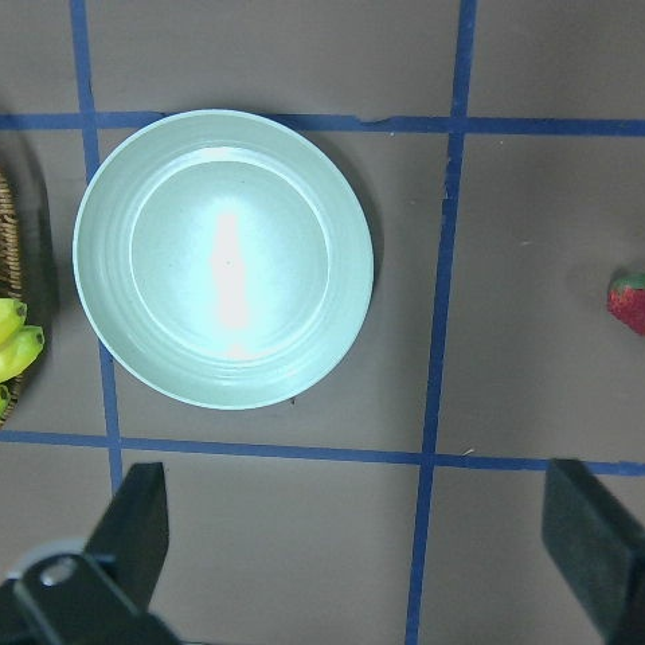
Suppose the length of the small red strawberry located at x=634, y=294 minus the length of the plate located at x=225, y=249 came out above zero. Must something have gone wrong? yes
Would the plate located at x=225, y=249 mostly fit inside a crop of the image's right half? no
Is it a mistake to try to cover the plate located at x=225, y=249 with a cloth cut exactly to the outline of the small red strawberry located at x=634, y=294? yes
